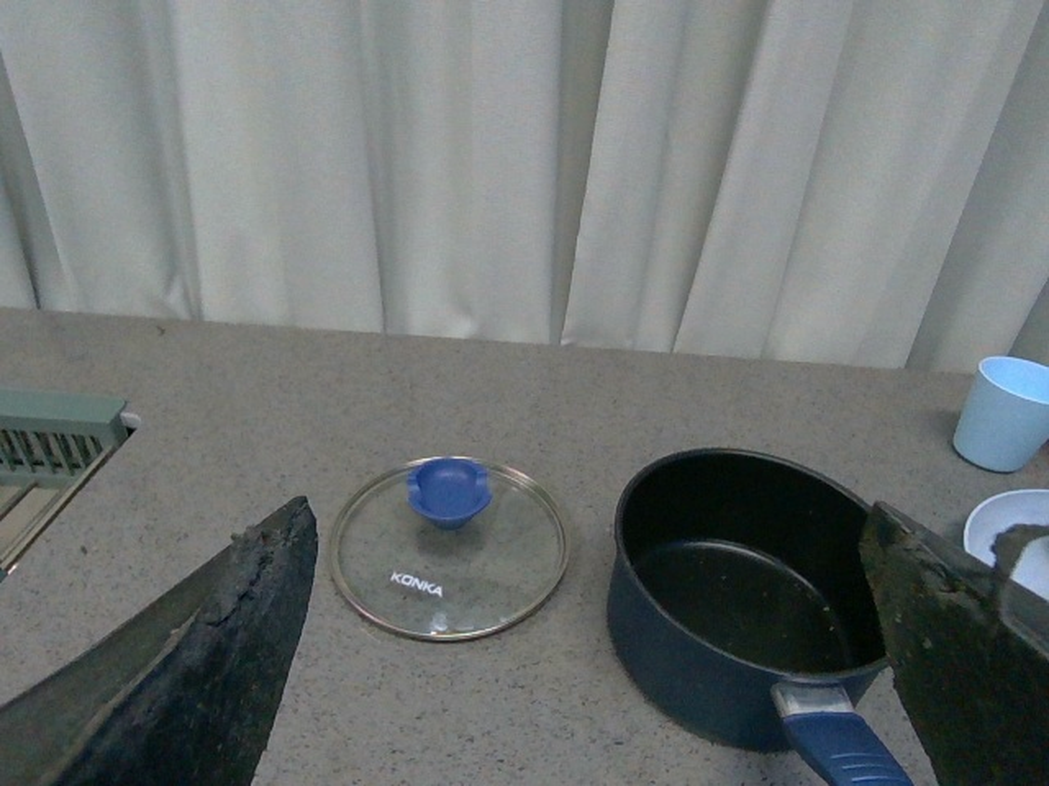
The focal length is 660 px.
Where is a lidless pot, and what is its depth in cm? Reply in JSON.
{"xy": [674, 647], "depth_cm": 33.5}
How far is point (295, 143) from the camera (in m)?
0.62
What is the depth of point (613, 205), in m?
0.62
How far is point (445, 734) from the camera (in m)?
0.35
